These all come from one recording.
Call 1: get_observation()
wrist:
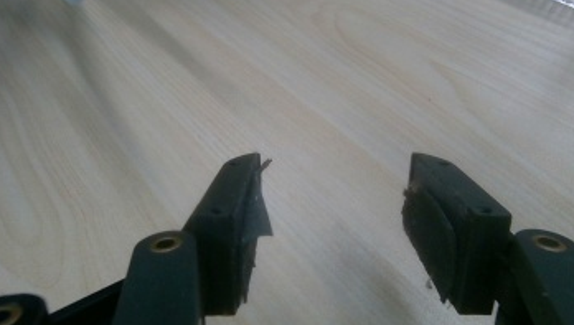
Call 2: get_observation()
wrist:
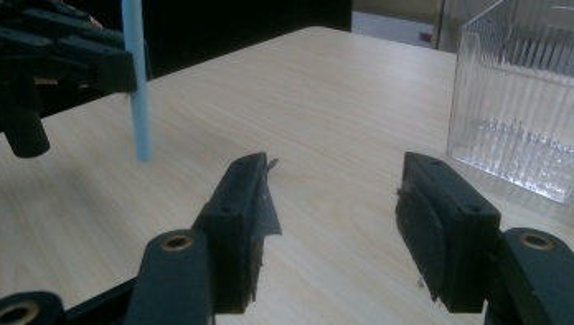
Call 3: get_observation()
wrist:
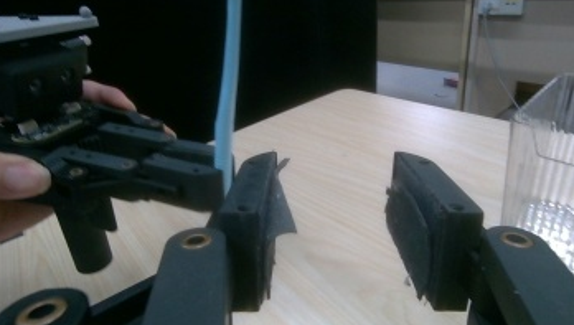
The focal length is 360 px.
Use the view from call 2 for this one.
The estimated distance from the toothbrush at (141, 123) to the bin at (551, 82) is 24.9 centimeters.
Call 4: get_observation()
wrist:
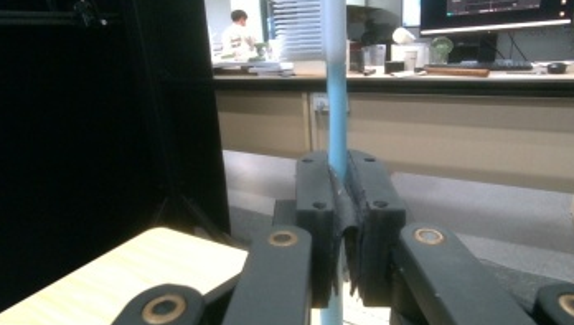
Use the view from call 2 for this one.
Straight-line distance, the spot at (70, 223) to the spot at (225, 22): 124.8 centimeters.
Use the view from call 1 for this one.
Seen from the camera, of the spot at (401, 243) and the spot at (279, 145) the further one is the spot at (279, 145).
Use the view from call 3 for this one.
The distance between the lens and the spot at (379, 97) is 59.7 centimeters.
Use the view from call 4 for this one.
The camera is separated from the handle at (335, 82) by 9.4 centimeters.
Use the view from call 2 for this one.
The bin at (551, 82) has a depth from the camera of 20.9 centimeters.
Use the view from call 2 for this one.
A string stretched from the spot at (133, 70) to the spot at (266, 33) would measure 142.9 centimeters.
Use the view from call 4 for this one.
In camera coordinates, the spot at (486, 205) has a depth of 181.9 centimeters.
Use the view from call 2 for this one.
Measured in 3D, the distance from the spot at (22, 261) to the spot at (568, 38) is 42.9 centimeters.
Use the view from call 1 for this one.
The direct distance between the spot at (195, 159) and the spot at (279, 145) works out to 3.8 centimeters.
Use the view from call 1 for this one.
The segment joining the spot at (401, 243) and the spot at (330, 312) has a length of 3.7 centimeters.
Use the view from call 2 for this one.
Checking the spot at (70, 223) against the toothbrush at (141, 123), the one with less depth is the toothbrush at (141, 123).
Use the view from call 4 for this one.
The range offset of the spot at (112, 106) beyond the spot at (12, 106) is 26.0 centimeters.
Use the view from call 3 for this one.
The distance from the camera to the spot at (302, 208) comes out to 35.8 centimeters.
